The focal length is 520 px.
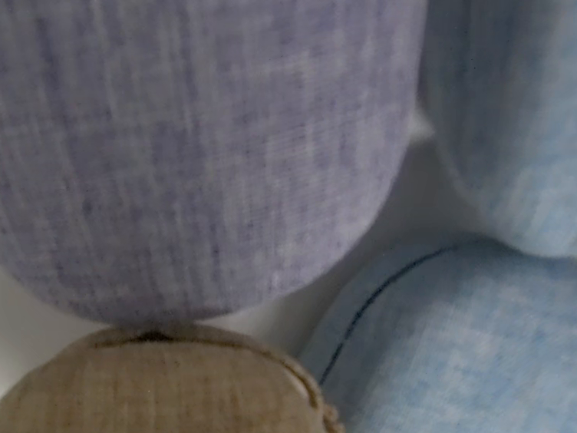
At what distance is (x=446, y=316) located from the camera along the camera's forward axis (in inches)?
3.90

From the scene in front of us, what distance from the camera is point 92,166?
55 millimetres

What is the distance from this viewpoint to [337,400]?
4.09 inches

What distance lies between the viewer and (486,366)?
0.100 meters

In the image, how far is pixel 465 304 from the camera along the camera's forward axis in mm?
100

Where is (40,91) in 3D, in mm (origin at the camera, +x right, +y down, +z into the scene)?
(-25, -12, 51)

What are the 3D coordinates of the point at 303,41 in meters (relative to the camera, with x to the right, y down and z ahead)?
(0.001, -0.016, 0.058)

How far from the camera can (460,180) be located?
92 millimetres

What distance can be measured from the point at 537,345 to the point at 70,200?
8.3cm

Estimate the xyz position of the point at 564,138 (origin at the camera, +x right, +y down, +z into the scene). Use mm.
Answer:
(32, -8, 79)

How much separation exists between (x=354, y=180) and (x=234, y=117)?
0.65 inches

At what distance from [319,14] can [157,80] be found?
17mm

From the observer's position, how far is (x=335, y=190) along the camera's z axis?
0.066 meters

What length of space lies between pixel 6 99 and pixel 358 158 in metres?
0.040

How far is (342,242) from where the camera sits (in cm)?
6.9

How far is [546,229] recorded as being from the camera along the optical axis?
0.292 ft
